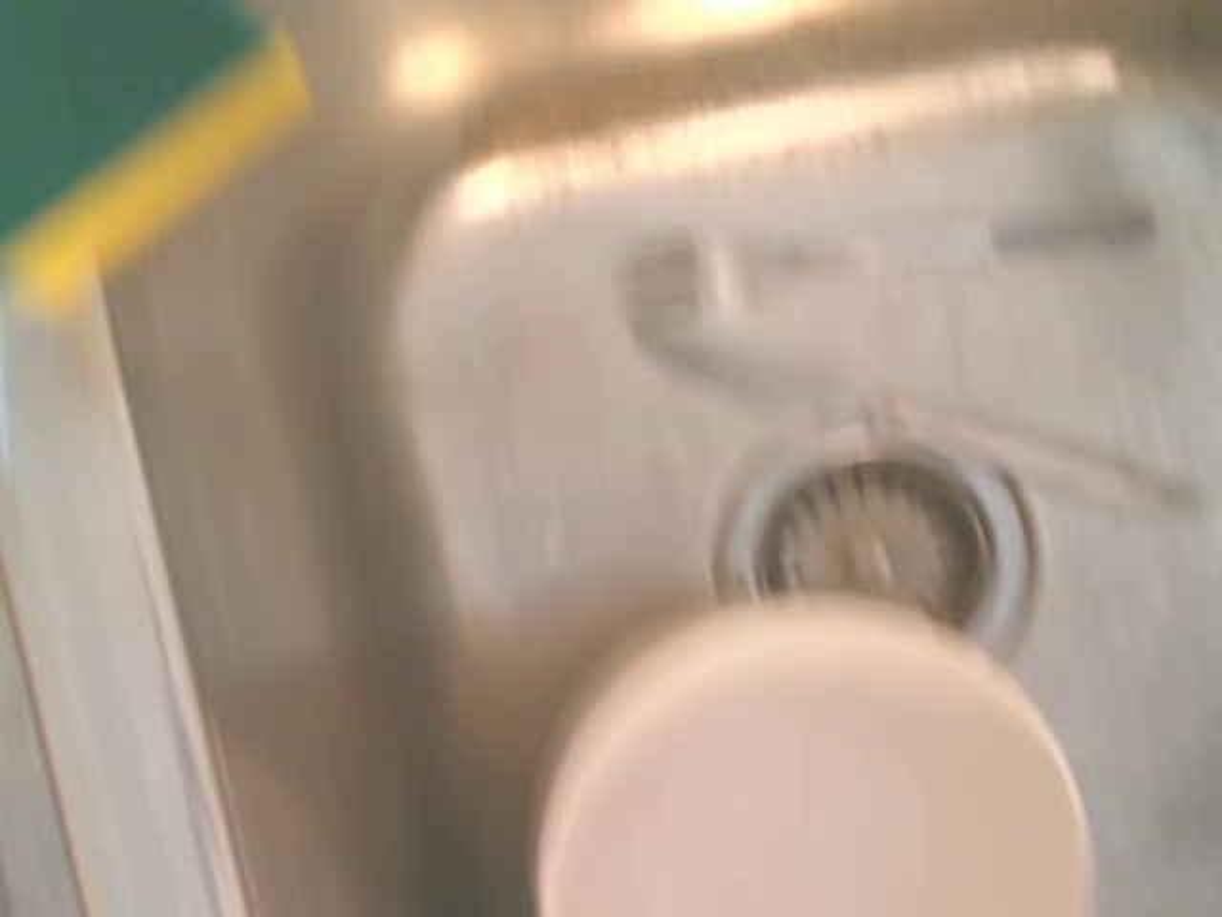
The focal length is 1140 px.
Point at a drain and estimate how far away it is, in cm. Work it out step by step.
Position in the image: (909, 524)
Opposite edges: (747, 500), (1034, 566)
Span in pixels = √((1034 - 747)² + (566 - 500)²) = 294 px
Real span ≈ 10.8 cm
Depth = focal length × real span / span in pixels = 1140 × 10.8 / 294 = 41.9 cm
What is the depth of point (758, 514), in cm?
41.6
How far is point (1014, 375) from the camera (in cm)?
41.7
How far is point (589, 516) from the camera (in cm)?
40.6
